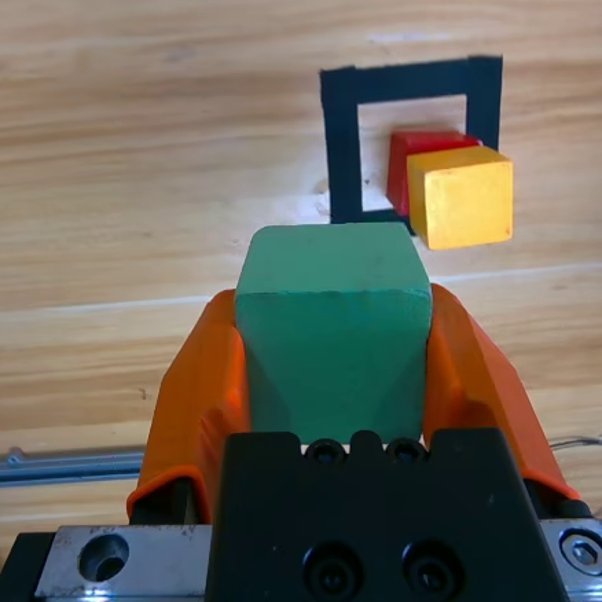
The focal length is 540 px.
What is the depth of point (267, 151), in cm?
31.8
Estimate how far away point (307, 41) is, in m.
0.30
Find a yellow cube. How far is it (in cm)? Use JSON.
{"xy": [459, 186], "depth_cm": 24.6}
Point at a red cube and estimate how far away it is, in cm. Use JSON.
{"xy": [408, 142], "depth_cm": 29.1}
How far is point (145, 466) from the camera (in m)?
0.09
